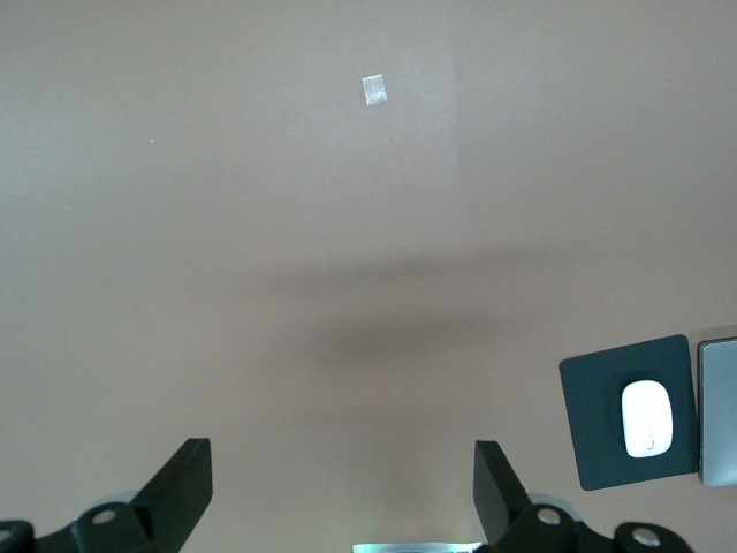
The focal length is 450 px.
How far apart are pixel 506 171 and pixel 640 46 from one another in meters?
0.191

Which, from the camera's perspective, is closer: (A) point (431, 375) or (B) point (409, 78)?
(B) point (409, 78)

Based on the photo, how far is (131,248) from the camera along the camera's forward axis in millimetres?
583

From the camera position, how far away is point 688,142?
505 millimetres

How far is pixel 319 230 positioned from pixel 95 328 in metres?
0.349

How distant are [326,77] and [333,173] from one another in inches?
4.28

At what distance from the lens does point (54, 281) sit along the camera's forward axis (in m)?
0.603

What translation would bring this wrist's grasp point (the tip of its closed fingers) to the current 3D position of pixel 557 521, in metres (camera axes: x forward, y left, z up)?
(-0.063, -0.053, 0.007)

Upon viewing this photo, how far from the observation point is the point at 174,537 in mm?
124

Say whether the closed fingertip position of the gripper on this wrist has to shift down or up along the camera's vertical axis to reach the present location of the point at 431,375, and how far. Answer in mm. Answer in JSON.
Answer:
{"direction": "down", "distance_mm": 63}

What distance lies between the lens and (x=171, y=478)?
122 mm

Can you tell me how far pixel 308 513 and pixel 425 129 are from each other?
56.9 centimetres

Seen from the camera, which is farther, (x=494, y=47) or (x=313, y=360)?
(x=313, y=360)

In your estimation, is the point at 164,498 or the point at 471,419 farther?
the point at 471,419

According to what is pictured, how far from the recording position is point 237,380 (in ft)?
2.036

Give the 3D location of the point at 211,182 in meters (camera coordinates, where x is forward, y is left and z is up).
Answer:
(0.555, 0.201, 0.123)

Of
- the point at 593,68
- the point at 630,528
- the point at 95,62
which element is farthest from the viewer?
the point at 95,62

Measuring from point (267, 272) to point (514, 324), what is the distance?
12.79 inches

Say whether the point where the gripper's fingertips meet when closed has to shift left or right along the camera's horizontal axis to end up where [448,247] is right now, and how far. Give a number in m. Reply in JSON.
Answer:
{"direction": "right", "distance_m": 0.105}

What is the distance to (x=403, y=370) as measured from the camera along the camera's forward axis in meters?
0.600

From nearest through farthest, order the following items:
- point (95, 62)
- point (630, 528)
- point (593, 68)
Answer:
1. point (630, 528)
2. point (593, 68)
3. point (95, 62)

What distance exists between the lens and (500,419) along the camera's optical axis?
607 millimetres

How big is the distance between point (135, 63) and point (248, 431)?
0.499m

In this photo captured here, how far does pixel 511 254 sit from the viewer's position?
1.810 feet

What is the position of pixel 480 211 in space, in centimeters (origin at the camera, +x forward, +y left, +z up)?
(54.1, -13.2, 8.5)

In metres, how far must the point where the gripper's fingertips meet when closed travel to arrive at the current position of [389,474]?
0.524

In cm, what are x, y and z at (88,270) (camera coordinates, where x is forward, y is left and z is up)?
(59.5, 38.2, 1.5)
